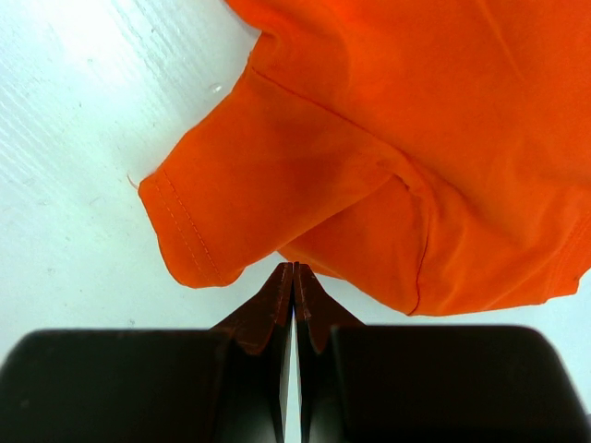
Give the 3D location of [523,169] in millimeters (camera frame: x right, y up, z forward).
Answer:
(117, 26, 182)

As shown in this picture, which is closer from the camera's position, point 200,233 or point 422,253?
point 200,233

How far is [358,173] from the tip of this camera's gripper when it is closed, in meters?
0.05

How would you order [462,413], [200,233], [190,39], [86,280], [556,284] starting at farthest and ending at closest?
[556,284]
[86,280]
[200,233]
[190,39]
[462,413]

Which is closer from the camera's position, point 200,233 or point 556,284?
point 200,233

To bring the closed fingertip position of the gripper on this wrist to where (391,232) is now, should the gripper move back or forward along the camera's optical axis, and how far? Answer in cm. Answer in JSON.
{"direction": "forward", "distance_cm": 4.6}

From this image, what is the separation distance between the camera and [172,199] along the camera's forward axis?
0.521 feet

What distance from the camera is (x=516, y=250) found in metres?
0.21

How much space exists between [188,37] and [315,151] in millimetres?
67

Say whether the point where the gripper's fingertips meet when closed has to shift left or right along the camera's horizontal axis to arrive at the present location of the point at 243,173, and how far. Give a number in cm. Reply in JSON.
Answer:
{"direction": "left", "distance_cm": 2.1}

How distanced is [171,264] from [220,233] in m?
0.03

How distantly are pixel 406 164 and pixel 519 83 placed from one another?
0.06 meters

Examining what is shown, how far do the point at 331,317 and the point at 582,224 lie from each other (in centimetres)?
20.8

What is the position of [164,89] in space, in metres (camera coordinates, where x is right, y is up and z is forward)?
(-0.052, 0.054, 0.148)

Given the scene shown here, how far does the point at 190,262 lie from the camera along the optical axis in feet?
0.54

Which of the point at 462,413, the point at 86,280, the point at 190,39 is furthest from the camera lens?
the point at 86,280

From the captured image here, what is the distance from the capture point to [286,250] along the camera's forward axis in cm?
19.4

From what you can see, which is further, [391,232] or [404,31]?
[391,232]

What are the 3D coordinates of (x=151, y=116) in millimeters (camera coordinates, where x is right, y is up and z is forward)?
(-59, 44, 153)

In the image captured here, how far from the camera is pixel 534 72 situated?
160mm

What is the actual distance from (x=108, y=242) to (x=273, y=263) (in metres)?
0.09

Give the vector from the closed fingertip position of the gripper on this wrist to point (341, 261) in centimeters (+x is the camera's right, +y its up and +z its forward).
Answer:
(2.6, -0.2, 4.8)

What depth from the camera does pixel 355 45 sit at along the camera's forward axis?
0.14 m

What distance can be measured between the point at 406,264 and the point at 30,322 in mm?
216

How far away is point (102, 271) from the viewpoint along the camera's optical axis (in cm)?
19.3

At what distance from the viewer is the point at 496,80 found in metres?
0.16

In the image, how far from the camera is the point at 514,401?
29 mm
